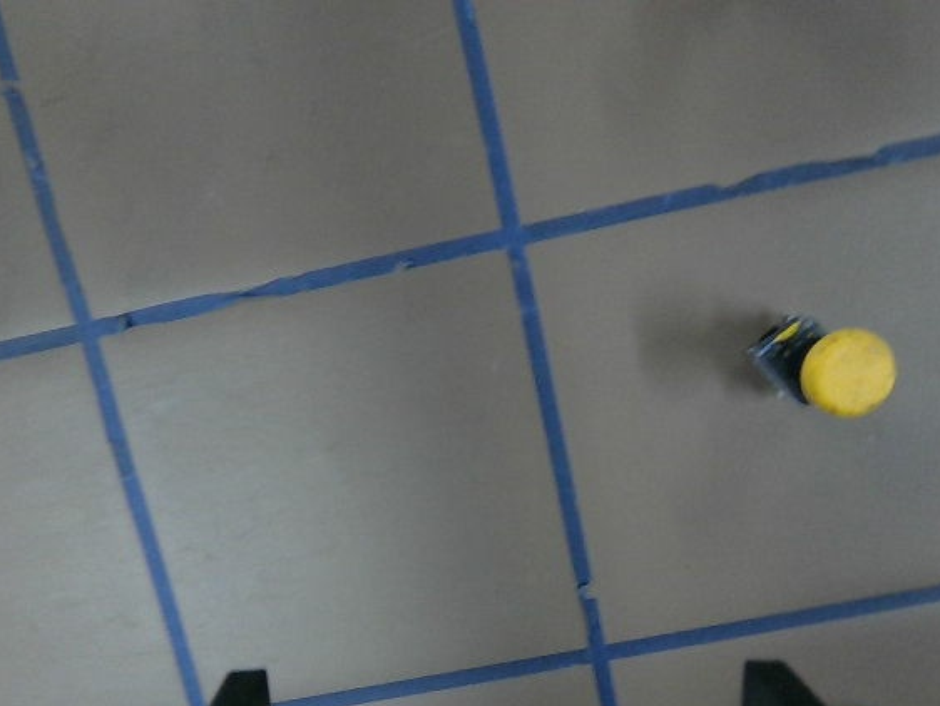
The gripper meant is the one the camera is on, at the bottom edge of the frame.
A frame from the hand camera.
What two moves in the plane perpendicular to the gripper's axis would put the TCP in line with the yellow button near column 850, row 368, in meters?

right by 0.162, then up by 0.052

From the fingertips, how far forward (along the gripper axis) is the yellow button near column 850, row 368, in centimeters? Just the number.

18.0

